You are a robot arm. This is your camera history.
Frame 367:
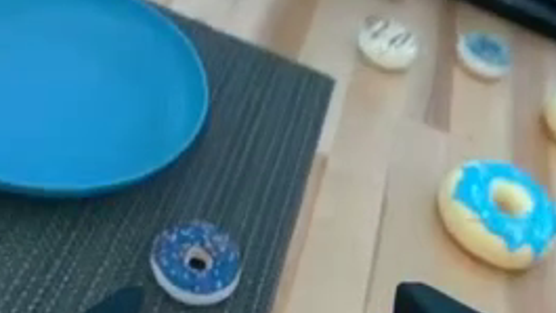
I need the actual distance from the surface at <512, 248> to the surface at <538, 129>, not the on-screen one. The vector from the surface at <512, 248> to the surface at <538, 129> has a length of 7.4 inches.
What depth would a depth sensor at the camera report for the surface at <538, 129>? The distance between the lens and the surface at <538, 129> is 23.7 inches.
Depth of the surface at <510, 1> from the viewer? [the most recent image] The surface at <510, 1> sits 28.1 inches from the camera.
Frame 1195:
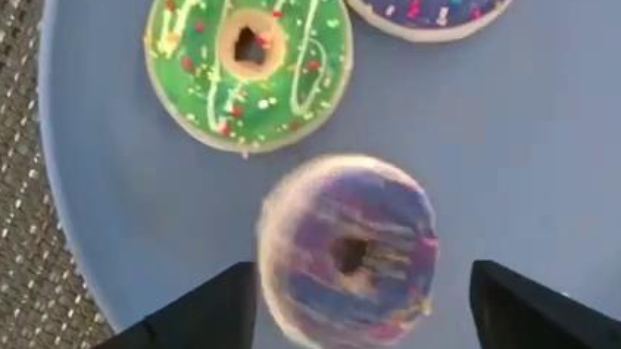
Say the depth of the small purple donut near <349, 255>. From the lens, the small purple donut near <349, 255> is about 4.6 inches away.
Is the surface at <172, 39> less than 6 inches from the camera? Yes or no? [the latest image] Yes.
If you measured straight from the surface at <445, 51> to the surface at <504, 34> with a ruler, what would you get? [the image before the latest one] The surface at <504, 34> lies at a distance from the surface at <445, 51> of about 3.7 inches.
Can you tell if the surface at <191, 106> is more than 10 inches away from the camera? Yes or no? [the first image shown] Yes.
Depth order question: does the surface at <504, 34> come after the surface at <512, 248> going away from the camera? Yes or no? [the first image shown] Yes.
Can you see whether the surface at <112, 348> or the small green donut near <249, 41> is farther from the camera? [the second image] Of the surface at <112, 348> and the small green donut near <249, 41>, the more distant from the viewpoint is the small green donut near <249, 41>.
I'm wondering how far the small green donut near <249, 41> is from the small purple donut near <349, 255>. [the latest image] distance from the small purple donut near <349, 255> to the small green donut near <249, 41> is roughly 2.2 inches
